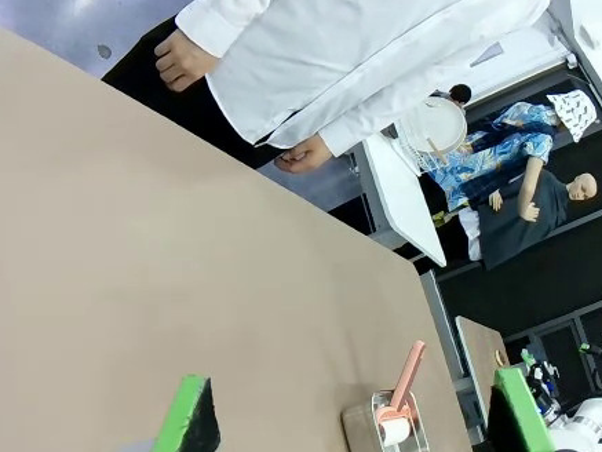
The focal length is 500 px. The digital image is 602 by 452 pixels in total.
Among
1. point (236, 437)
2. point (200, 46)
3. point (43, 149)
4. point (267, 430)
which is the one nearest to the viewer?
point (43, 149)

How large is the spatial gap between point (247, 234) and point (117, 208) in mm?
222

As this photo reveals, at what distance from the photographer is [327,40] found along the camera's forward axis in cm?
70.9

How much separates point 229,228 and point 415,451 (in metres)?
0.46

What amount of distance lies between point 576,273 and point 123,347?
10.458 ft

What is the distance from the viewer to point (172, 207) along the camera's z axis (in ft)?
1.78

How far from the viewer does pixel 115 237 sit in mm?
446

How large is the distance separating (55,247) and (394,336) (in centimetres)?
73.9

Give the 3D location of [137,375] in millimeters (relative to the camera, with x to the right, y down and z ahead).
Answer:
(-142, 125, 400)

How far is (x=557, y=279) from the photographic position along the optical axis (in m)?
2.99

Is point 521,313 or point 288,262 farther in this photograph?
point 521,313

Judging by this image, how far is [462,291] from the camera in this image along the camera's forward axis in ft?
11.03

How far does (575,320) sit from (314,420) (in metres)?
2.90

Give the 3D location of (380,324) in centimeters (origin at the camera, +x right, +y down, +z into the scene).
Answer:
(15.1, 18.8, 93.3)

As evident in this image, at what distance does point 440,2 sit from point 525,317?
2.90 meters

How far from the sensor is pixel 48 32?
63.23 inches

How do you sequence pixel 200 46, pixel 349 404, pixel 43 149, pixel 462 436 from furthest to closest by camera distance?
1. pixel 462 436
2. pixel 349 404
3. pixel 200 46
4. pixel 43 149

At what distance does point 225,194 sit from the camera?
2.111ft

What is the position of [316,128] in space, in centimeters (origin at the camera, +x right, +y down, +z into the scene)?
(2.4, -16.4, 83.3)

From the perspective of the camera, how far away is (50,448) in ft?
0.97

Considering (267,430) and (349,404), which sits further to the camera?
(349,404)

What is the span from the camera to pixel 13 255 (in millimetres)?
339

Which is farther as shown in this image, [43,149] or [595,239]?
[595,239]
